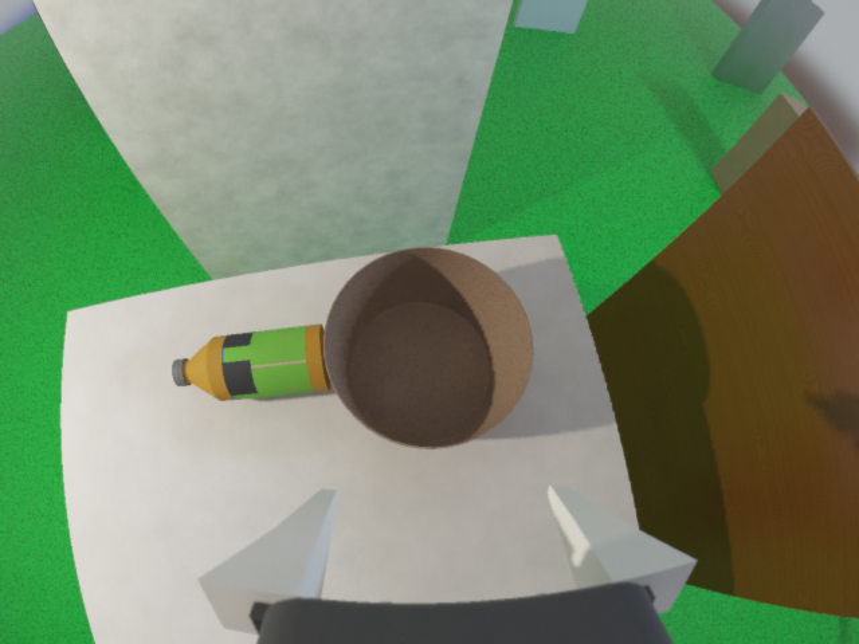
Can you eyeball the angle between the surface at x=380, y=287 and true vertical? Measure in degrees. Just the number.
10
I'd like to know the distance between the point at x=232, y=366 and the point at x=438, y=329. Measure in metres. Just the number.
0.228
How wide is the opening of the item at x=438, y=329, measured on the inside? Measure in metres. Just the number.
0.186
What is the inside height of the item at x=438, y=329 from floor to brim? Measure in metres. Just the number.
0.098
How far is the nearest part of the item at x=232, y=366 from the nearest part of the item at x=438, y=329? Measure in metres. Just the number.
0.008
